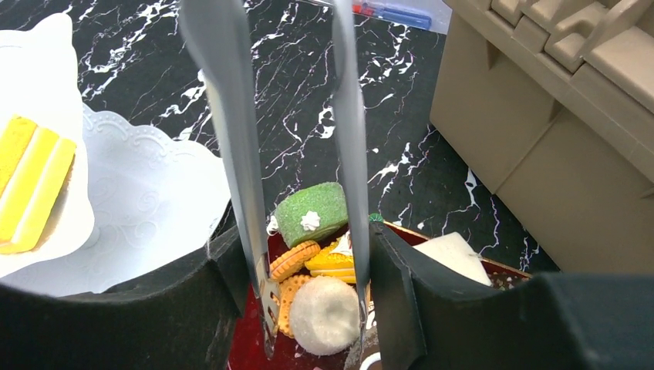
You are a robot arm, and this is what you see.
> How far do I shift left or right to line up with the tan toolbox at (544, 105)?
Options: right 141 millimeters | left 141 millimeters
right 141 millimeters
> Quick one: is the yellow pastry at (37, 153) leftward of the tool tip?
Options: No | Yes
Yes
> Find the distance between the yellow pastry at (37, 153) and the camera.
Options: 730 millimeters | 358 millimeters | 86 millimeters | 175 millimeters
175 millimeters
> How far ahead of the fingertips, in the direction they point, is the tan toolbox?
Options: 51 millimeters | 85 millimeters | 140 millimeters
85 millimeters
